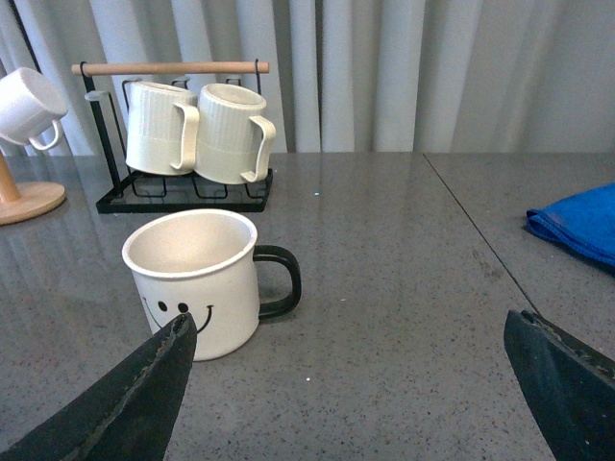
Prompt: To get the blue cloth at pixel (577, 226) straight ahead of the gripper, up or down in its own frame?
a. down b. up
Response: a. down

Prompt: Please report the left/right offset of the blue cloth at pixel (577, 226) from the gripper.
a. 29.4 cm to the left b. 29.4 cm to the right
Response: b. 29.4 cm to the right

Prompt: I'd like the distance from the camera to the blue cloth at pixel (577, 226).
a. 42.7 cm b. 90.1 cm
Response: a. 42.7 cm

